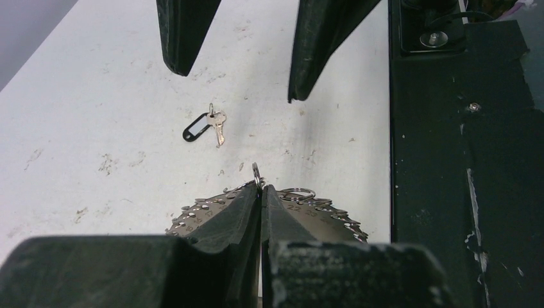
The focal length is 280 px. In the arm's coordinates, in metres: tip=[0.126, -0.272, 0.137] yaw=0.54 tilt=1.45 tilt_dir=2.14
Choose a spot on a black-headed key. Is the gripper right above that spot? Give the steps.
Black-headed key: at (204, 126)
Going straight down, the gripper lands at: (296, 248)
Offset right in the image: about -0.112 m
Offset up in the image: about 0.157 m
Image right, in the arm's axes = (cos(yaw), sin(yaw)) = (cos(0.54), sin(0.54)) = (0.858, 0.514)
Image up, in the arm's axes = (-sin(yaw), cos(yaw)) = (-0.514, 0.858)
Move = offset right * image right + offset up * image up = -0.112 * (0.858, 0.514) + 0.157 * (-0.514, 0.858) = (-0.177, 0.077) m
Target = tip + move = (0.126, -0.272) + (-0.177, 0.077) = (-0.051, -0.195) m
Length of the move = sqrt((-0.177)^2 + 0.077^2) = 0.193 m
Lined up (within 0.02 m)? 0.193 >= 0.02, so no
